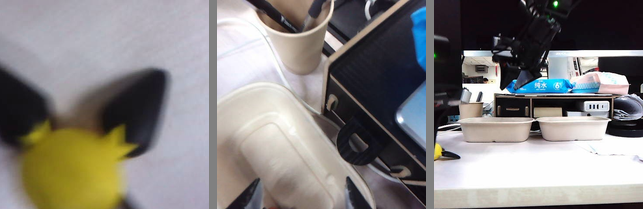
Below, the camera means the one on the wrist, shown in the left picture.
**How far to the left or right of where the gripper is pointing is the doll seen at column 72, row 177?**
right 0.5in

